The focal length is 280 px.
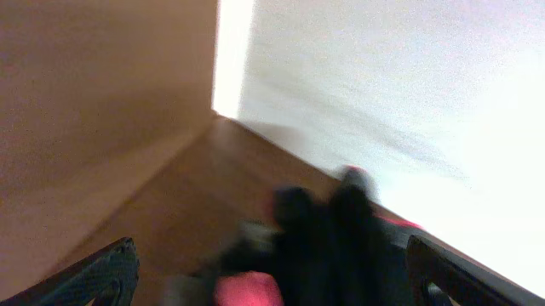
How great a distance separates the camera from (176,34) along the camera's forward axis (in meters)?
0.31

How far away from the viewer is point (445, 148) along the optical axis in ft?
1.14

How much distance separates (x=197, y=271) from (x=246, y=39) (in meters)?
0.32

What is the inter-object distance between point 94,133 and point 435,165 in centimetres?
41.1

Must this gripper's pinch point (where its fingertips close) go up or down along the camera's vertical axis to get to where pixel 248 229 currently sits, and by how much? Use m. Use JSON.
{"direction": "down", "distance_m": 0.048}

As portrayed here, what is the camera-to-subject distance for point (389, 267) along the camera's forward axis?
8.08 inches

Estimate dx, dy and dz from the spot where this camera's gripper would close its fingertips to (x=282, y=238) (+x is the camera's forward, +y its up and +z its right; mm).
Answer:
(154, -43, 9)

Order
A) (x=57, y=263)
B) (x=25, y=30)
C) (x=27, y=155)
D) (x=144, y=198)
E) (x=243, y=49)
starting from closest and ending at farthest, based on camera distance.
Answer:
(x=25, y=30) < (x=27, y=155) < (x=57, y=263) < (x=144, y=198) < (x=243, y=49)

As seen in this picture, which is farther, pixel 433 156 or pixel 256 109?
pixel 256 109

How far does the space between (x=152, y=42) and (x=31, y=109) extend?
0.417ft

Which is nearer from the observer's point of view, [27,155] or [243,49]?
[27,155]

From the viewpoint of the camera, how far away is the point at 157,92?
1.091 feet

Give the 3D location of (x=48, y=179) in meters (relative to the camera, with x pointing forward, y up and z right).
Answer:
(0.260, -0.025, -0.214)

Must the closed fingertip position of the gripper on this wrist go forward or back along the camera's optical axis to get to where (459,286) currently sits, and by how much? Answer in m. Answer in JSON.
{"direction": "back", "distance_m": 0.026}

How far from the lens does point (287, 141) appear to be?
48.1cm

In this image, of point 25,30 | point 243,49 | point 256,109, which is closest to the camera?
point 25,30

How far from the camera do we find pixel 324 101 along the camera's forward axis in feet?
1.30

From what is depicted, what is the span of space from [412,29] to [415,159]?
0.565ft

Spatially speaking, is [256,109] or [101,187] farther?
[256,109]

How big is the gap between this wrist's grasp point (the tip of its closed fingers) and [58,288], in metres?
0.06

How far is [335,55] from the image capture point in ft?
1.14

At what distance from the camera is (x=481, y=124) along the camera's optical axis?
12.26 inches

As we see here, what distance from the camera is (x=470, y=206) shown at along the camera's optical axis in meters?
0.38

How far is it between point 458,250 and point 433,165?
173mm

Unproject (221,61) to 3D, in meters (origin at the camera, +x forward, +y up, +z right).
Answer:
(0.436, 0.146, -0.082)

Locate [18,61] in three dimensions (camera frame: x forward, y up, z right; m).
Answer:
(0.195, 0.066, -0.182)

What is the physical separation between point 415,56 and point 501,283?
0.30 metres
